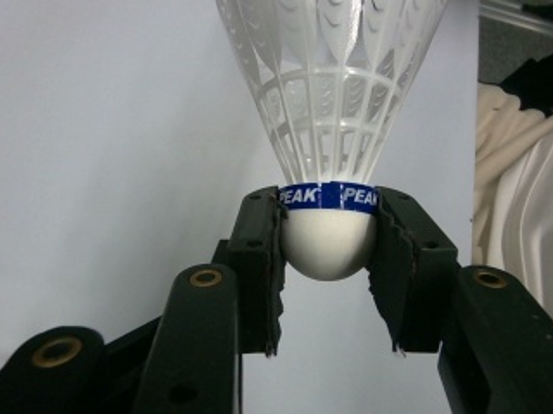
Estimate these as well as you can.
Input: is the spot at pixel (225, 87) behind the spot at pixel (268, 238) depth-wise
Output: Yes
Input: Measure the spot at pixel (225, 87) to the spot at pixel (95, 87), straight line.
Output: 9.6 cm
Input: Estimate the distance between the camera and the spot at pixel (177, 106).
Output: 28.4 cm
Input: What's the range from the camera to the spot at pixel (95, 87)?
Output: 28.4 cm
Input: Looking at this photo, what's the depth of the spot at pixel (177, 187)?
Output: 26.3 cm
Input: What's the depth of the spot at pixel (57, 21) in this frame?
Output: 30.0 cm
Input: The spot at pixel (73, 30): less than 40 cm from camera?
Output: Yes
